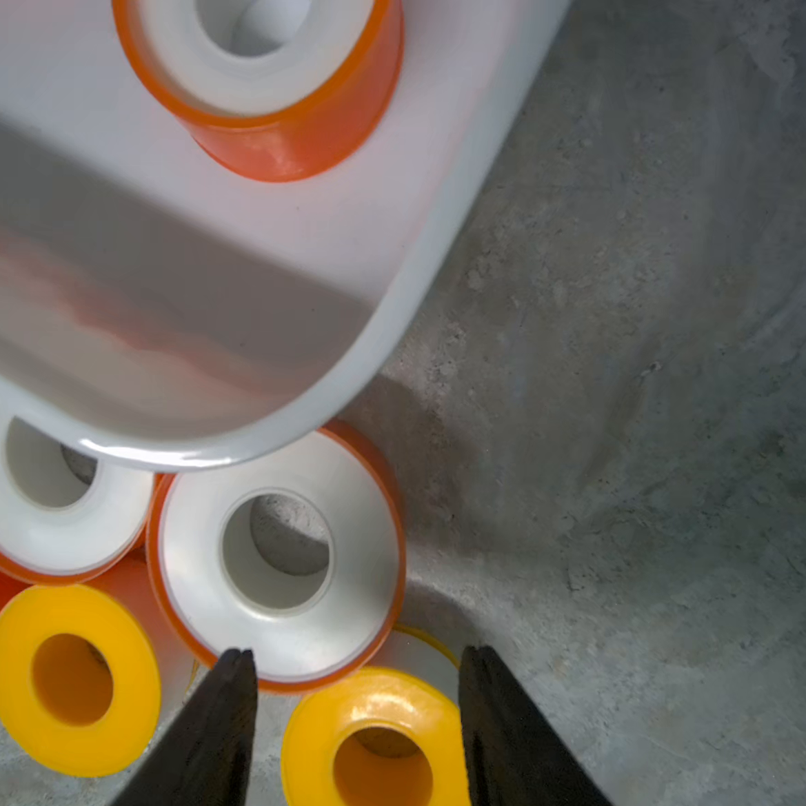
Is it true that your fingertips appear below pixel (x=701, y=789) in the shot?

no

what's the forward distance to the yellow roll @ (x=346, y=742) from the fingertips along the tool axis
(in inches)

0.7in

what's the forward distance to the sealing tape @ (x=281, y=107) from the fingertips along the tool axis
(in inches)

2.5in

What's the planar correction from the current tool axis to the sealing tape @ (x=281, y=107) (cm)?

1.6cm to the left, 9.8cm up

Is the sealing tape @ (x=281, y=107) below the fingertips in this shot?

no

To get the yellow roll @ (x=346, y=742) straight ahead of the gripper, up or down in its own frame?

down

